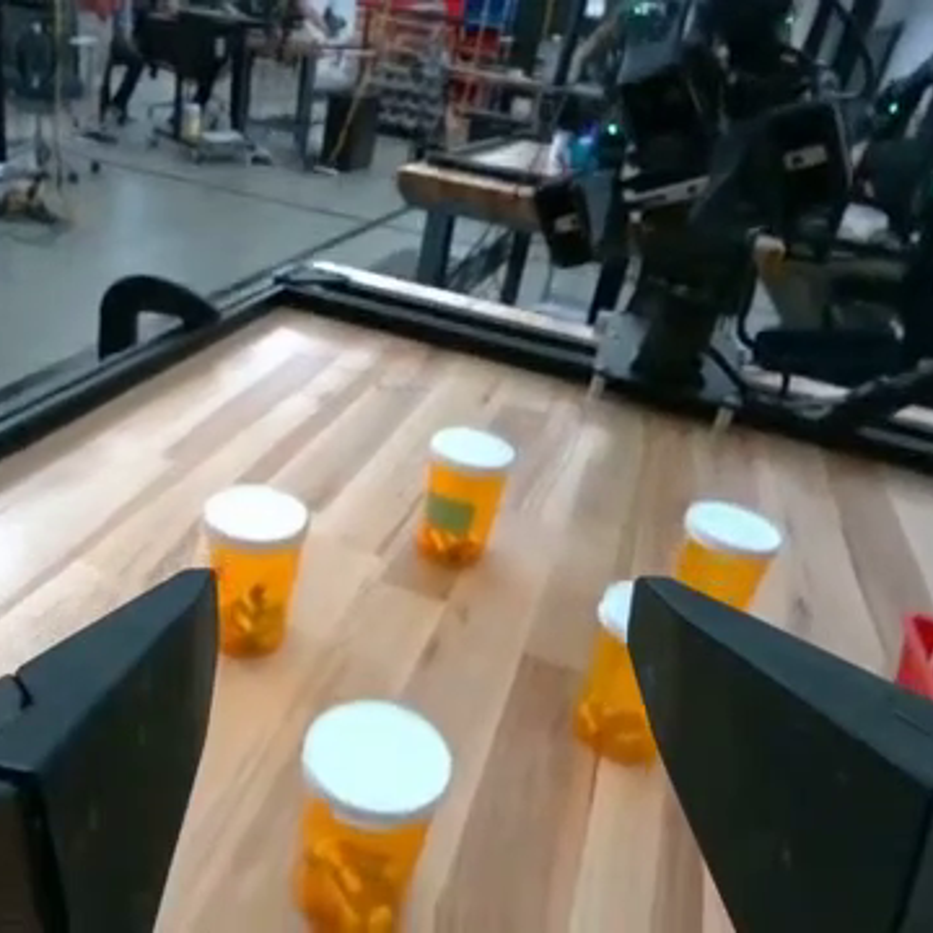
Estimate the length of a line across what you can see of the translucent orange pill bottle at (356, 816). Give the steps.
True span ≈ 3.7 cm
Edges: (305, 813), (429, 821)
Span in the image = √((429 − 305)² + (821 − 813)²) = 124 px
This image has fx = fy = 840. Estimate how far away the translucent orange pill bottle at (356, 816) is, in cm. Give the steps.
Depth = focal length × true span / span in the image = 840 × 3.7 / 124 = 25.1 cm
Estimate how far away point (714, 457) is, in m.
0.647
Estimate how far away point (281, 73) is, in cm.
534.7
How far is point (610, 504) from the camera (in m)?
0.553
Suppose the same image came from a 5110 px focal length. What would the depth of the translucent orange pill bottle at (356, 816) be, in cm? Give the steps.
Depth = focal length × true span / span in the image = 5110 × 3.7 / 124 = 152.5 cm
